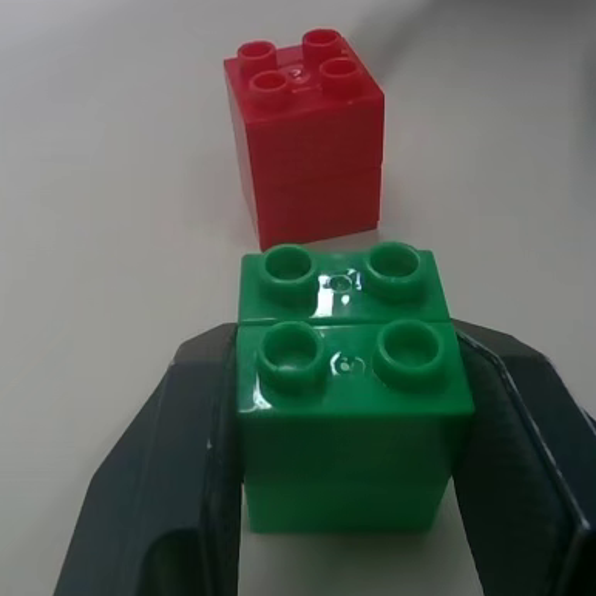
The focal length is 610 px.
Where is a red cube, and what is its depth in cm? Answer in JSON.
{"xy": [308, 105], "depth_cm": 13.3}
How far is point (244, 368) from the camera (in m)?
0.081
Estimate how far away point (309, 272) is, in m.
0.088
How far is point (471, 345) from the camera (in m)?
0.081
